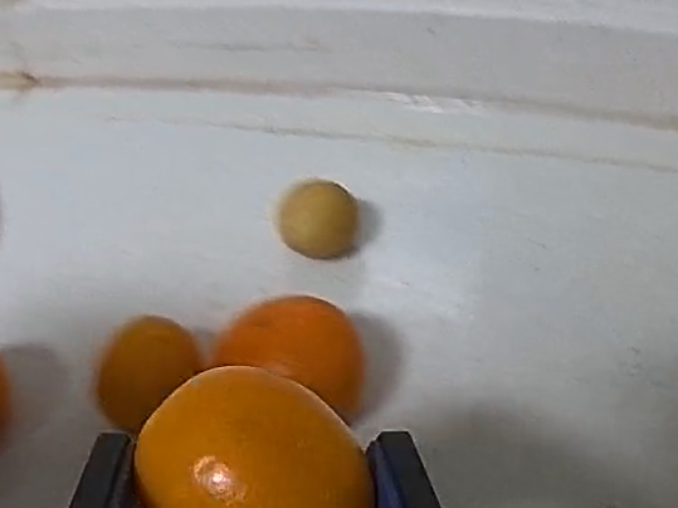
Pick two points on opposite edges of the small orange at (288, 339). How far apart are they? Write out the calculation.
Actual size ~ 3.7 cm
Opposite edges: (237, 318), (363, 371)
Size in the image = sqrt((363 - 237)**2 + (371 - 318)**2) = 137 px
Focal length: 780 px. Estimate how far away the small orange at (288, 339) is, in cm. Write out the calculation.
Depth = focal length * actual size / size in the image = 780 * 3.7 / 137 = 21.1 cm
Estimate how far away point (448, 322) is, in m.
0.234
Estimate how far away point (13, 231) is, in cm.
30.3
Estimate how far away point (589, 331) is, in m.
0.221
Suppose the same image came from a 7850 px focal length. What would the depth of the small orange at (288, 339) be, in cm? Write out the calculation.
Depth = focal length * actual size / size in the image = 7850 * 3.7 / 137 = 212.0 cm
